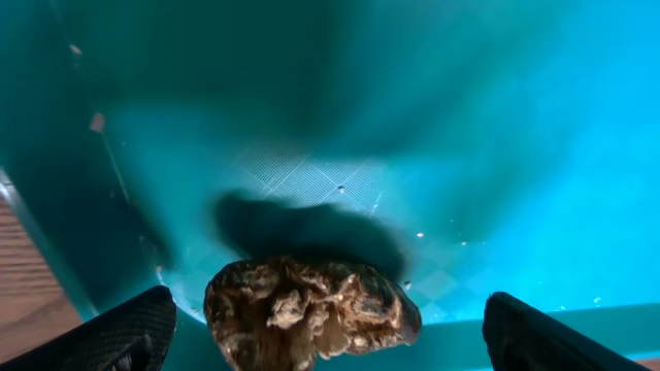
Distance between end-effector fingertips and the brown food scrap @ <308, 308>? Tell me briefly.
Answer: The brown food scrap @ <308, 308> sits 0.9 cm from the gripper's fingertips.
